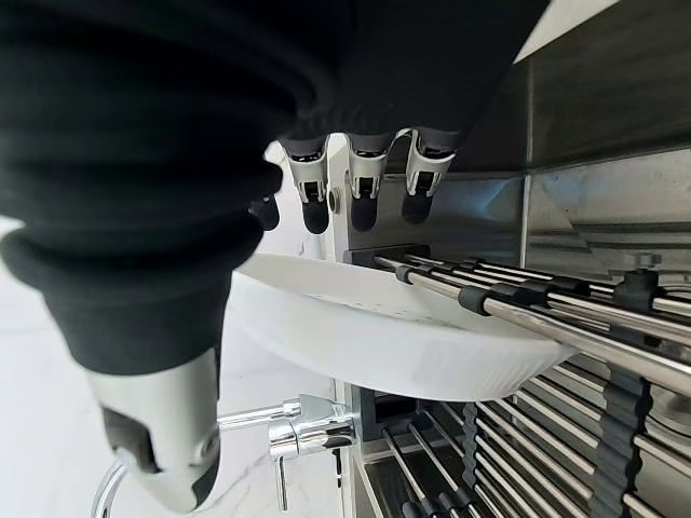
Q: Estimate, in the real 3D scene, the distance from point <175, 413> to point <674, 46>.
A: 22.4cm.
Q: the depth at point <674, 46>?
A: 13.7cm.
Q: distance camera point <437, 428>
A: 35.9cm.
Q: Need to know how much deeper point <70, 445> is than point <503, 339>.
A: 36.9cm.
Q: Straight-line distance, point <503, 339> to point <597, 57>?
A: 14.0cm.
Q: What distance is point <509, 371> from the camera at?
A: 14.1cm.
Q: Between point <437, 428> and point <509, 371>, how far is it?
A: 25.3cm.
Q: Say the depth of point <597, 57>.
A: 15.6cm.
